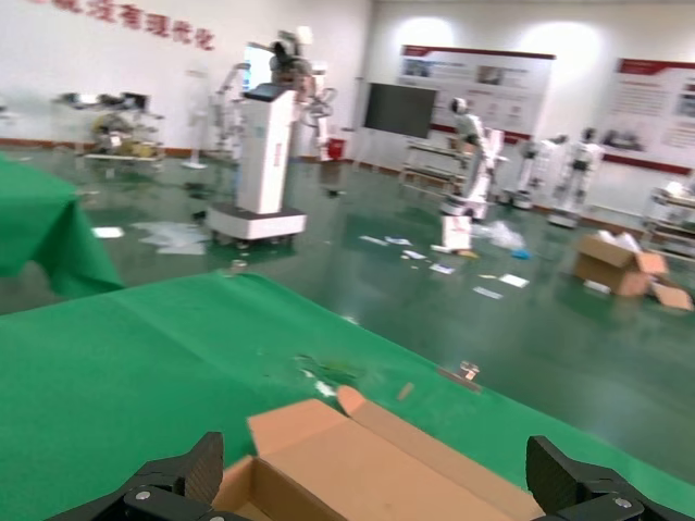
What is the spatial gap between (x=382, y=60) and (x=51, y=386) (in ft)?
23.36

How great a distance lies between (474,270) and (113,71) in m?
4.53

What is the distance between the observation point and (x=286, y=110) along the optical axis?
9.456 feet

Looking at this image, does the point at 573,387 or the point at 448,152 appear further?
the point at 448,152

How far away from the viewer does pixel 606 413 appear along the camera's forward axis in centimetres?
194.6

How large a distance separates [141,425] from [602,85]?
643.0 centimetres

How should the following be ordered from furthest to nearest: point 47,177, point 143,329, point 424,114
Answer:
point 424,114
point 47,177
point 143,329

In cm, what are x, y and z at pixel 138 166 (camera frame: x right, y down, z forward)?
(-239.6, -107.3, 487.6)

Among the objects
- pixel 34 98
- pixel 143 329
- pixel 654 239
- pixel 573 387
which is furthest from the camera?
pixel 654 239

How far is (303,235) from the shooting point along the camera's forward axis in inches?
144.31

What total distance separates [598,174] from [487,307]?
3759 mm

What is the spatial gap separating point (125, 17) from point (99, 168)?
1756mm

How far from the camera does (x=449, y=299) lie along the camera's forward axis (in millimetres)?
2878

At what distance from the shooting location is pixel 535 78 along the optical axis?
567.4 cm

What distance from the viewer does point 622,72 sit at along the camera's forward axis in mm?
5228

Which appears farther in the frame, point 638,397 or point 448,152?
point 448,152

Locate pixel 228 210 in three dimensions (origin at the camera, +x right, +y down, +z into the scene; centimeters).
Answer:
(-85.2, -35.9, 306.8)

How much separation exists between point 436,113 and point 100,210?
4.84 m

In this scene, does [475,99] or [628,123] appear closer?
[628,123]

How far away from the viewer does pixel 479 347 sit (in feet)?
7.61

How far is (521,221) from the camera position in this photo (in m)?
5.50

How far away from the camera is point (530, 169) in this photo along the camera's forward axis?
5813 mm

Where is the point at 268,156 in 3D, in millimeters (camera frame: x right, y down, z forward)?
(-535, -703, 2877)
